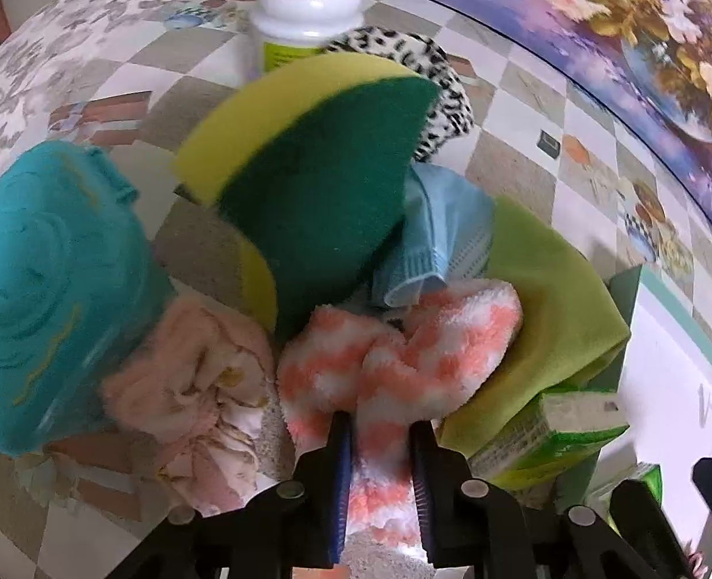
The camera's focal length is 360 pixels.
[INFO] farthest of the point at (532, 330) and the point at (433, 145): the point at (433, 145)
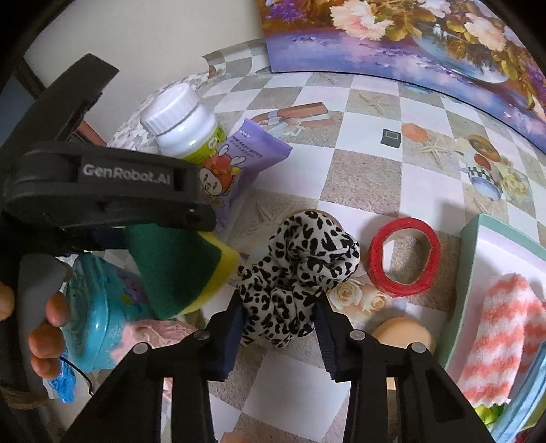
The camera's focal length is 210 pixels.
[INFO] farthest of the point at (374, 232) and the point at (223, 86): the point at (223, 86)
